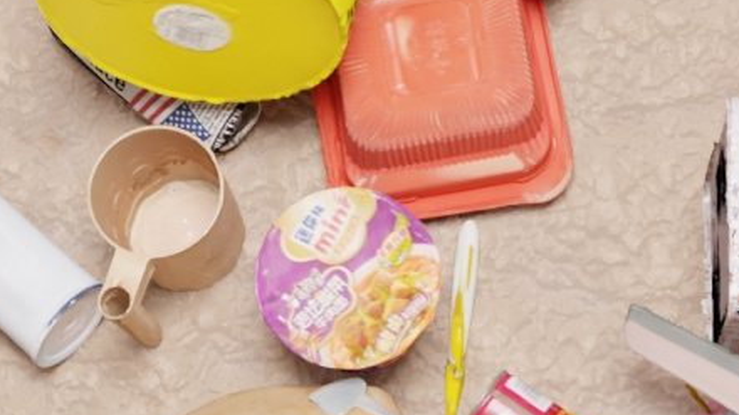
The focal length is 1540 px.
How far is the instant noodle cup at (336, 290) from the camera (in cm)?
95.7
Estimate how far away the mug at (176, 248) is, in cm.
97.3
